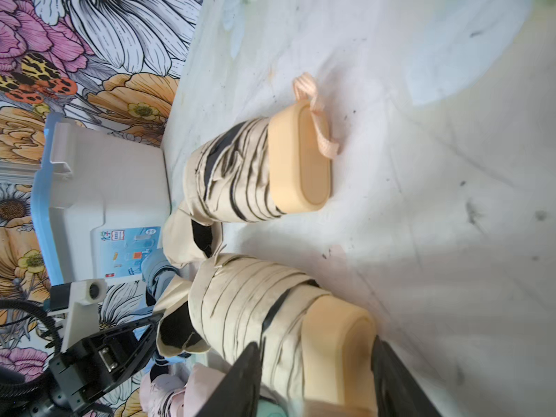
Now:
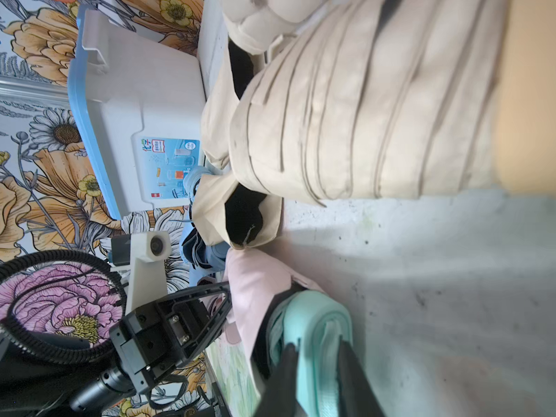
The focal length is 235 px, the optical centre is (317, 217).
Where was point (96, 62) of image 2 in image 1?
[61, 171]
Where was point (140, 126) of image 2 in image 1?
[101, 221]
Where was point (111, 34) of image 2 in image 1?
[78, 140]
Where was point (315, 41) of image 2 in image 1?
[240, 297]
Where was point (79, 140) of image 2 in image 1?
[23, 215]
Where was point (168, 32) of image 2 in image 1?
[134, 124]
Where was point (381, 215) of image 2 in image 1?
hidden
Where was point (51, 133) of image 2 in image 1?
out of view
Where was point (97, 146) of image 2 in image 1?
[54, 243]
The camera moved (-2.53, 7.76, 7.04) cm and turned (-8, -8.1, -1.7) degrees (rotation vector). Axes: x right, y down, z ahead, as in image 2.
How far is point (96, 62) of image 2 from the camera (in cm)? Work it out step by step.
Match in image 1: (61, 171)
Lens distortion: small, but non-square pixels can throw off triangulation
Estimated depth ≈ 34.8 cm
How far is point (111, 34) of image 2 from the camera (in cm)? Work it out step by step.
Match in image 1: (78, 140)
Lens distortion: small, but non-square pixels can throw off triangulation
Estimated depth ≈ 38.9 cm
